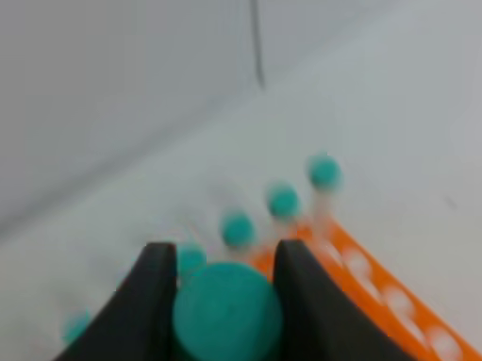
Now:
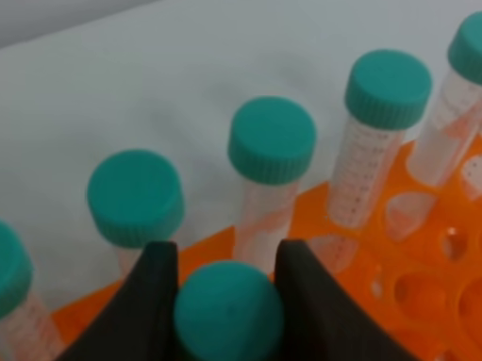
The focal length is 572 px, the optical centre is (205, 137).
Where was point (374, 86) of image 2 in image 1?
[239, 228]
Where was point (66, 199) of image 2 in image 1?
[109, 293]
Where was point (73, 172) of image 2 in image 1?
[110, 275]
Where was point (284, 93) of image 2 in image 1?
[230, 204]
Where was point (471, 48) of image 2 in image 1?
[278, 204]
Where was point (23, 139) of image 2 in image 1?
[77, 261]
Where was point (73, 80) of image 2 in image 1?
[100, 217]
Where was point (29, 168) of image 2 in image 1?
[84, 277]
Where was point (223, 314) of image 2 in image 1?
moved
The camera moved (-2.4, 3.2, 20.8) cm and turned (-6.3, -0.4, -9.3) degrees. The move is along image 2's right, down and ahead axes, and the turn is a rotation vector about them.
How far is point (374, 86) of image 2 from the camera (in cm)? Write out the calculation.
Match in image 1: (239, 228)
Lens distortion: small
With the camera's turn undone = (239, 228) rotated by (6.3, 0.4, 9.3) degrees = (233, 169)
Parallax in x = 233 - 374 = -141 px
Pixels from centre = 233 - 205 = 28 px
Depth = (focal length * move right - pixels from centre * move ahead) / parallax = (572 * (-2.4) - 28 * 20.8) / (-141) = (-1372.8 - 582.4) / (-141) = -1955.2 / (-141) = 13.9 cm
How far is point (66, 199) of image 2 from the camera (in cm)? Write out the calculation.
Match in image 1: (109, 293)
Lens distortion: small
With the camera's turn undone = (109, 293) rotated by (6.3, 0.4, 9.3) degrees = (97, 211)
Parallax in x = 97 - 66 = 31 px
Pixels from centre = 97 - 205 = -108 px
Depth = (focal length * move right - pixels from centre * move ahead) / parallax = (572 * (-2.4) - (-108) * 20.8) / 31 = (-1372.8 - (-2246.4)) / 31 = 873.6 / 31 = 28.2 cm
